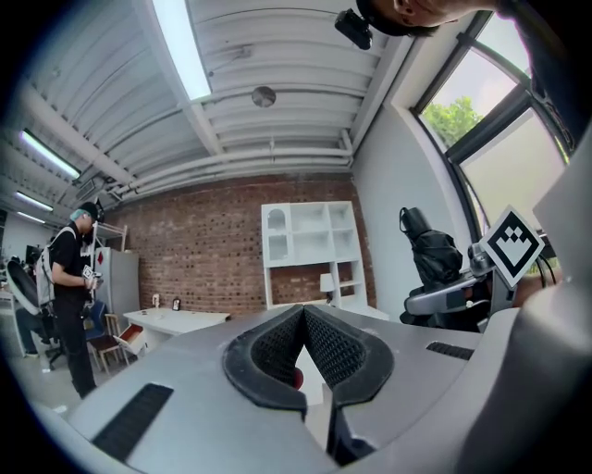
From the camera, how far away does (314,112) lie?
4.236ft

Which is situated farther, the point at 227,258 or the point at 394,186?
the point at 227,258

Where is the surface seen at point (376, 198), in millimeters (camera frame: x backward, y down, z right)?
(-1491, -446, 907)

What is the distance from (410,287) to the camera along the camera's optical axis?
108.1 centimetres

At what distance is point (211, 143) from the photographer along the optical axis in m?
1.29

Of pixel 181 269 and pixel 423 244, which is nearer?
pixel 423 244

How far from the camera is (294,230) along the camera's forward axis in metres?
1.56

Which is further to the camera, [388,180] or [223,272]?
[223,272]

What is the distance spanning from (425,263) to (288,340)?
21.1cm

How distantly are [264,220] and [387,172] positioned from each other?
4.515ft

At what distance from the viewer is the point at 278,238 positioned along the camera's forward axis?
134.9cm

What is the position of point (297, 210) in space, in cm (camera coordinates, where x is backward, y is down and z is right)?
(-153.6, -28.9, -2.4)

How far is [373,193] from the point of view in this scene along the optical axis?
5.060 ft

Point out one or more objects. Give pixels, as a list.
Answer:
- umbrella (433, 253)

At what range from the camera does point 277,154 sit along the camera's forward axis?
4.684 feet

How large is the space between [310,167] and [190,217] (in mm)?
1764

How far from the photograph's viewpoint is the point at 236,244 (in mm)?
1598

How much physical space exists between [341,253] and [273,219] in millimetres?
828
